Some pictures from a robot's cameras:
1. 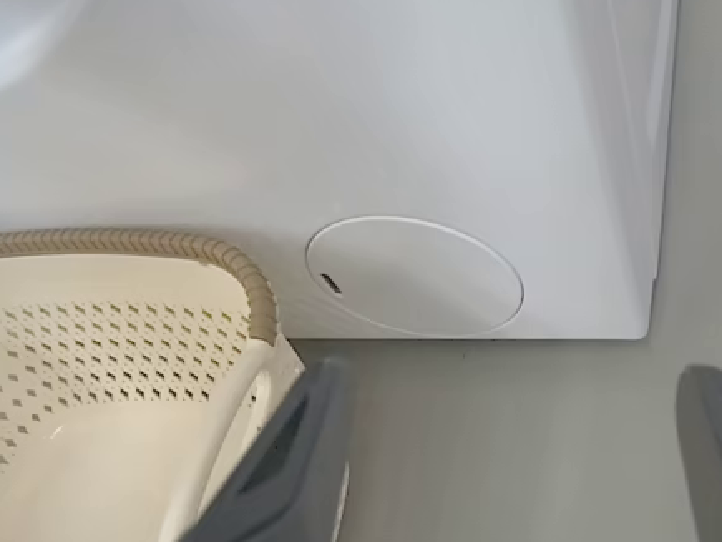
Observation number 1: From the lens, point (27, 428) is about 54.9 cm away.
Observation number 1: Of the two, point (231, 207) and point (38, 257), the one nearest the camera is point (231, 207).
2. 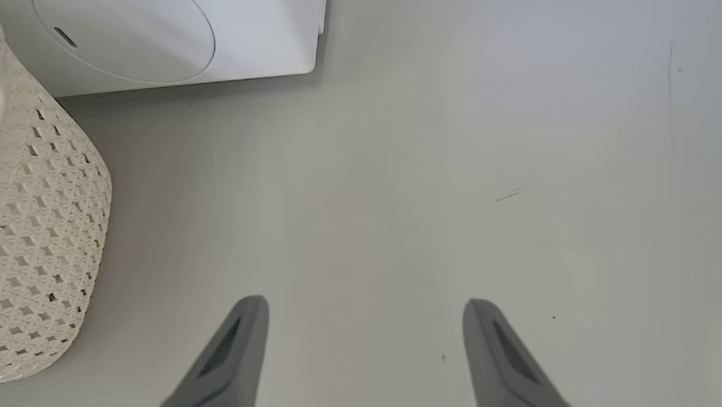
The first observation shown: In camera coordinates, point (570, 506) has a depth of 38.6 cm.
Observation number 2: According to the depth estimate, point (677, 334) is 26.1 cm from the camera.
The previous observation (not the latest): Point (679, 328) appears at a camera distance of 40.9 cm.
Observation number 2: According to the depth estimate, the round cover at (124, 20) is 30.0 cm from the camera.
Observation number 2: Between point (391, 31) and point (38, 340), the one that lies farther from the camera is point (391, 31).
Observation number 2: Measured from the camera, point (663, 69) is 32.3 cm away.
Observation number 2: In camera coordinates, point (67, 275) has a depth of 29.0 cm.
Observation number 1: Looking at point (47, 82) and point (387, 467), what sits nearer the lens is point (47, 82).
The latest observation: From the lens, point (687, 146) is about 30.1 cm away.
